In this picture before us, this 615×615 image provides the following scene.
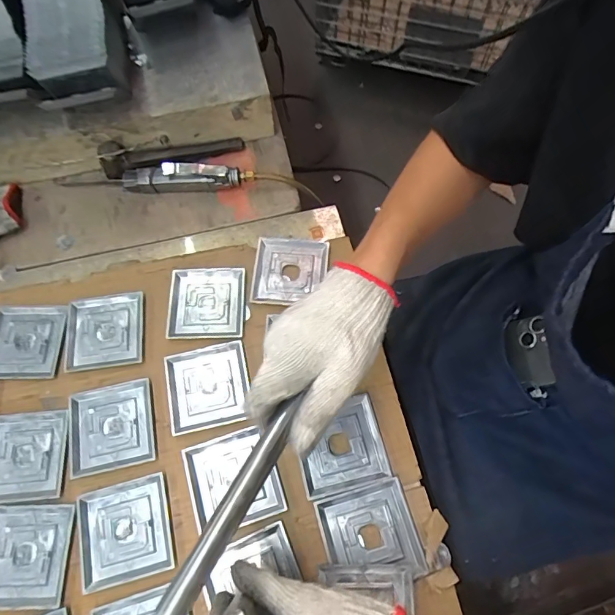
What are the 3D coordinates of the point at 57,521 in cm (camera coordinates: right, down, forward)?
(-25.5, 21.8, 43.3)

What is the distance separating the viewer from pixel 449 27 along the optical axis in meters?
1.217

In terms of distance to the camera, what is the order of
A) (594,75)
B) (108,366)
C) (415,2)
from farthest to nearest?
(415,2) > (108,366) > (594,75)

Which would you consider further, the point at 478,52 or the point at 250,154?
the point at 478,52

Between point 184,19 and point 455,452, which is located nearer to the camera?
point 455,452

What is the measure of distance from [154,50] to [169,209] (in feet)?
0.729

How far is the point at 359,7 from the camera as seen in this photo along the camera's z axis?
4.168 feet

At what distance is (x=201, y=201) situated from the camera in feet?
1.881

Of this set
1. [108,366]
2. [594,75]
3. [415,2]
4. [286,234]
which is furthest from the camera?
[415,2]

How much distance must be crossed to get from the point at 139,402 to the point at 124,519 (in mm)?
117

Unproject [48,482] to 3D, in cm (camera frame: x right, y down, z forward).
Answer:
(-27.3, 18.5, 44.7)

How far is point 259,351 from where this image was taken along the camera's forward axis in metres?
0.486

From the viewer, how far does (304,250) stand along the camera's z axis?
0.530 metres

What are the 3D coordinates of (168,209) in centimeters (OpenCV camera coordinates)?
(-18.7, -13.2, 57.2)

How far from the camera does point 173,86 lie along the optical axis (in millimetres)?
555

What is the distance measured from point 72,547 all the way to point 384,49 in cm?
145.5

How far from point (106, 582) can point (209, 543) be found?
21.9 cm

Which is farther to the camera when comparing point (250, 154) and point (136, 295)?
point (250, 154)

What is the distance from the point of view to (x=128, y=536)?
0.425m

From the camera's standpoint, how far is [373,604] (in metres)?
0.324

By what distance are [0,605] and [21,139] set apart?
20.59 inches

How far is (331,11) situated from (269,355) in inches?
54.77

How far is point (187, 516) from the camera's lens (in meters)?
0.433
